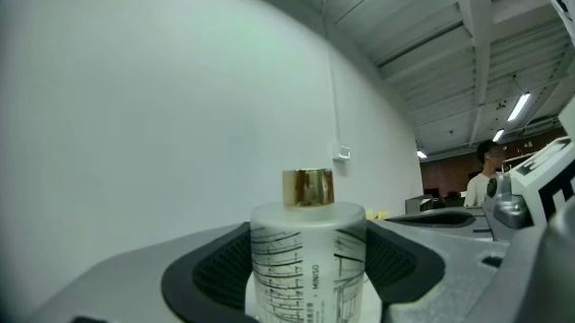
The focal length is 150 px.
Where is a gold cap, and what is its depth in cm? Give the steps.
Position in the image: (307, 186)
Edge pixels: (282, 187), (332, 187)
Apparent size = 332 - 282 = 50 px
Physical size ~ 2.7 cm
Depth = focal length * physical size / apparent size = 150 * 2.7 / 50 = 8.1 cm
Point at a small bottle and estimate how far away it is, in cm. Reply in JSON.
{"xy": [307, 283], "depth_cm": 5.9}
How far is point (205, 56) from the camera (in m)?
0.42
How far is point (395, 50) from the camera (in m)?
1.37
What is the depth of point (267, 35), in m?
0.62
